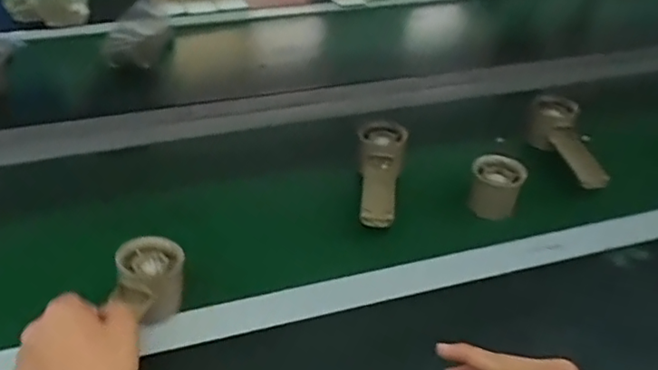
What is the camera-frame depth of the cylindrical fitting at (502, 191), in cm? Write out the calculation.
Opposite edges: (497, 154), (497, 220)
Physical span parallel to the image plane ~ 7.4 cm
Apparent span = 220 - 154 = 66 px
Focal length ~ 620 px
Distance from the camera = focal length * physical span / apparent span = 620 * 7.4 / 66 = 69.5 cm
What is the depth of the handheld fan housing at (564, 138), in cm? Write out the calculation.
Opposite edges: (545, 94), (586, 189)
Physical span parallel to the image plane ~ 12.8 cm
Apparent span = sqrt((586 - 545)**2 + (189 - 94)**2) = 103 px
Distance from the camera = focal length * physical span / apparent span = 620 * 12.8 / 103 = 77.0 cm
